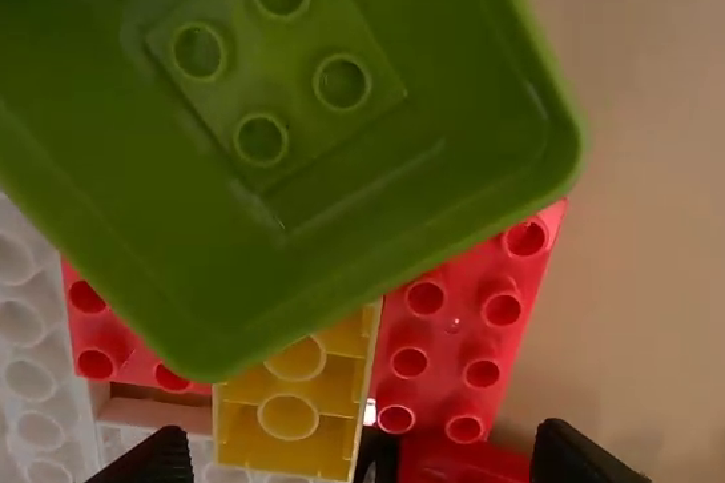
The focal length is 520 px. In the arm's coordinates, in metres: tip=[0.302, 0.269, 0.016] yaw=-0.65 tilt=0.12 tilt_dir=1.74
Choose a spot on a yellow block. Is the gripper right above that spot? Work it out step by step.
Yellow block: at (288, 417)
Going straight down, the gripper lands at: (369, 398)
Gap right in the picture ≈ -0.018 m
Gap up in the picture ≈ -0.006 m
Picture right, in the arm's axes = (cos(yaw), sin(yaw)) = (cos(-0.65), sin(-0.65)) = (0.796, -0.605)
Picture up, in the arm's axes = (-sin(yaw), cos(yaw)) = (0.605, 0.796)
Move = gap right × picture right + gap up × picture up = -0.018 × (0.796, -0.605) + (-0.006) × (0.605, 0.796) = (-0.018, 0.006) m
Target = tip + move = (0.302, 0.269) + (-0.018, 0.006) = (0.284, 0.275) m
Length of the move = √((-0.018)² + 0.006²) = 0.019 m
Lined up (within 0.02 m)? 0.019 < 0.02, so yes
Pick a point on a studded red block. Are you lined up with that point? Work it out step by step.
Studded red block: at (452, 325)
Going straight down, the gripper lands at: (369, 398)
Gap right in the picture ≈ 0.017 m
Gap up in the picture ≈ 0.012 m
Picture right, in the arm's axes = (cos(yaw), sin(yaw)) = (cos(-0.65), sin(-0.65)) = (0.796, -0.605)
Picture up, in the arm's axes = (-sin(yaw), cos(yaw)) = (0.605, 0.796)
Move = gap right × picture right + gap up × picture up = 0.017 × (0.796, -0.605) + 0.012 × (0.605, 0.796) = (0.021, -0.001) m
Target = tip + move = (0.302, 0.269) + (0.021, -0.001) = (0.323, 0.268) m
Length of the move = √(0.021² + (-0.001)²) = 0.021 m
Lined up (within 0.02 m)? 0.021 ≥ 0.02, so no
